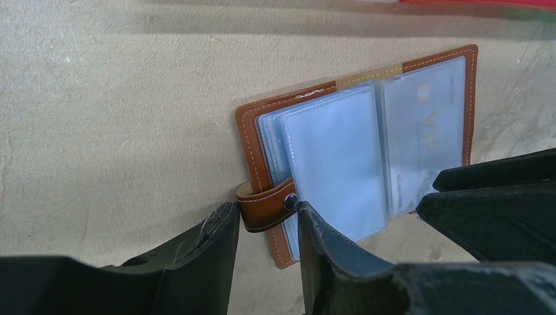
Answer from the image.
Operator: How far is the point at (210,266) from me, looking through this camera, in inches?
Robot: 3.4 in
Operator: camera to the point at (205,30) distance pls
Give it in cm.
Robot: 12.8 cm
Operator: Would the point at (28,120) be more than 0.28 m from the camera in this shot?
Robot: No
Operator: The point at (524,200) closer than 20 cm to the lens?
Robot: Yes
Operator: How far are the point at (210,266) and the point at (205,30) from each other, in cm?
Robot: 10.2 cm
